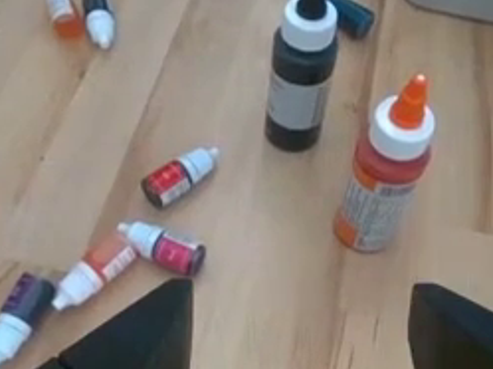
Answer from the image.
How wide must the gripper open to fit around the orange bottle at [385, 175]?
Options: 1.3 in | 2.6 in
1.3 in
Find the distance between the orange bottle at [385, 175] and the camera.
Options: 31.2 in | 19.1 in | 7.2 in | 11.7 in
11.7 in
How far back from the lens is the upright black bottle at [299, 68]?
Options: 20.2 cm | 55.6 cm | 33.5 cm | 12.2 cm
33.5 cm
